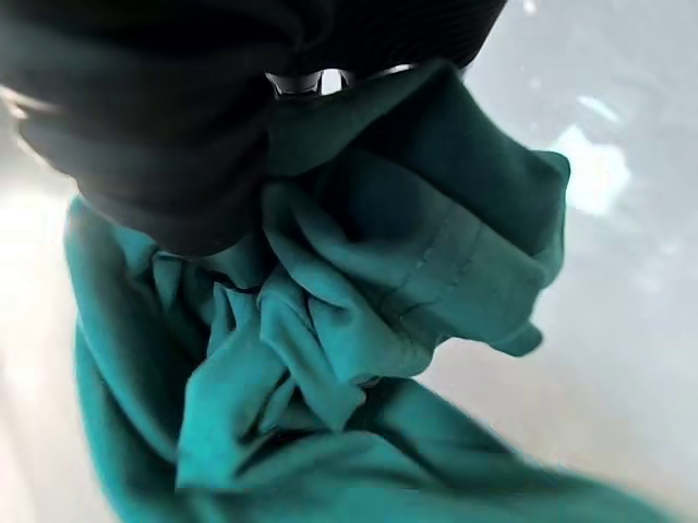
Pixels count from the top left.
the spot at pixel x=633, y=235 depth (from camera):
0.356 m
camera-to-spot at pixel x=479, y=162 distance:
0.077 m
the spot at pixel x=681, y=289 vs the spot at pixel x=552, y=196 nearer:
the spot at pixel x=552, y=196
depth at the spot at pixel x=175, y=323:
0.097 m
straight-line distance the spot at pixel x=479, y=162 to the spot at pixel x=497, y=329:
0.038 m
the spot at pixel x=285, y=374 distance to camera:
0.081 m
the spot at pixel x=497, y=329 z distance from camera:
0.080 m
